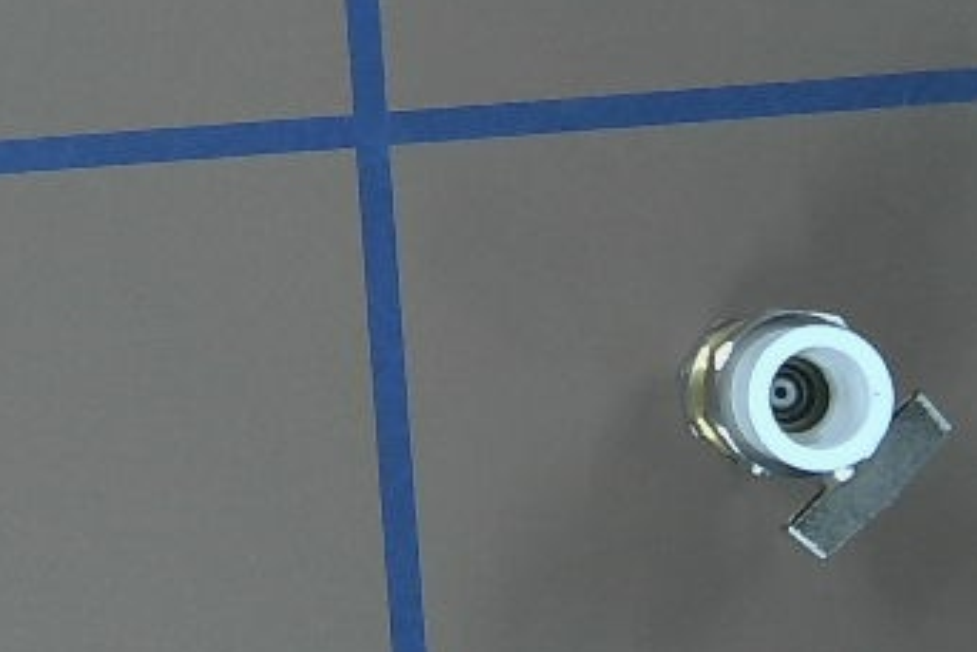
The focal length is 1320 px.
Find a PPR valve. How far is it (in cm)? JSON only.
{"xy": [790, 394], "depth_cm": 33.4}
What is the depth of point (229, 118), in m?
0.40
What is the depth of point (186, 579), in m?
0.39
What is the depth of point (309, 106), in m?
0.40
